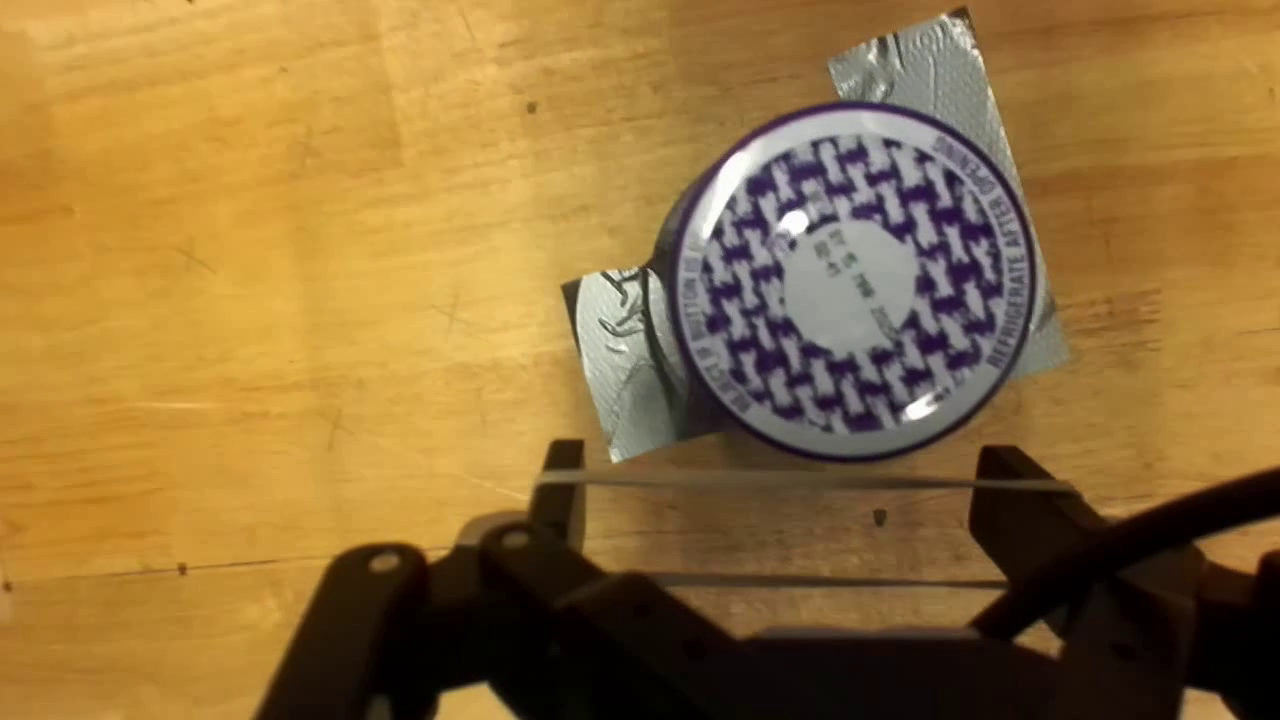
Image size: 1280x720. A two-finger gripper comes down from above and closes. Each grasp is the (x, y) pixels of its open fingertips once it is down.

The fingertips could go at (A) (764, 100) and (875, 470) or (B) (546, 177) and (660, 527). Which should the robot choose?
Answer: A

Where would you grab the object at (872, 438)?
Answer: [[823, 480], [829, 84]]

